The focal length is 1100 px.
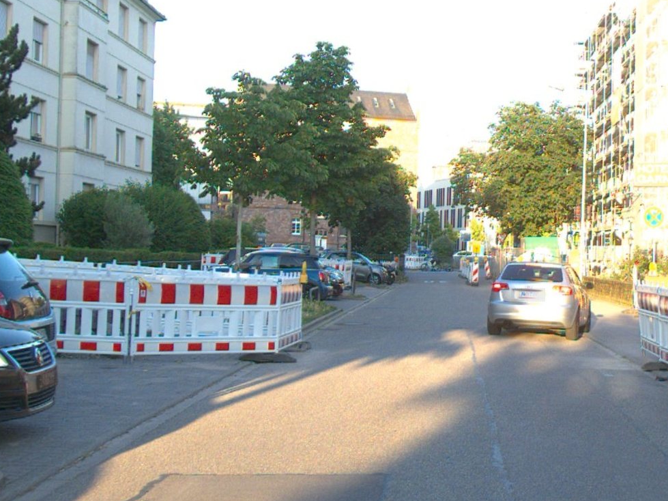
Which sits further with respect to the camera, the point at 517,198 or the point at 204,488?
the point at 517,198

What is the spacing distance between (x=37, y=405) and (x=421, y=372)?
598 cm

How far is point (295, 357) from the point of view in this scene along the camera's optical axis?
15.5 m

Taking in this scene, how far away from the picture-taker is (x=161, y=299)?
14.5 meters

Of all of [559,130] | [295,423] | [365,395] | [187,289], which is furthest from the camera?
[559,130]

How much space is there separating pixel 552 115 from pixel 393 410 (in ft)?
192

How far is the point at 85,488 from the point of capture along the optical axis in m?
7.14

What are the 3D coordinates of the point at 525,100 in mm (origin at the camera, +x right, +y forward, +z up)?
(11515, 65884, 8651)

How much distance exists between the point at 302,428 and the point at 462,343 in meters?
9.30

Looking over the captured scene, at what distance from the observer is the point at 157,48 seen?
6365cm

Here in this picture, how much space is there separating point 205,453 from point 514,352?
30.0 feet

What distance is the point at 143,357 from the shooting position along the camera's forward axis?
1516 cm

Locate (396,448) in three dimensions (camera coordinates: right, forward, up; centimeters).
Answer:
(47, 838, -143)

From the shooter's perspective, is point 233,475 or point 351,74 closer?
point 233,475

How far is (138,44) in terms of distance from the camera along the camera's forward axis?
6013 cm

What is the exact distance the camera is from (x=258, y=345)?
1534cm

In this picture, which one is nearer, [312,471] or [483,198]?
[312,471]

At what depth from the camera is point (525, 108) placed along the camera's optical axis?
218 ft

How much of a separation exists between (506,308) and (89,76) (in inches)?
1364

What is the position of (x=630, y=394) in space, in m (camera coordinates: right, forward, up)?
(3.23, 11.81, -1.51)

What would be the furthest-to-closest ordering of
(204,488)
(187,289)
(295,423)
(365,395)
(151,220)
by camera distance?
(151,220) > (187,289) > (365,395) > (295,423) > (204,488)

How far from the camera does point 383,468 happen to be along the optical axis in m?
7.68

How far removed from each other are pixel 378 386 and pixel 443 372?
1741 mm
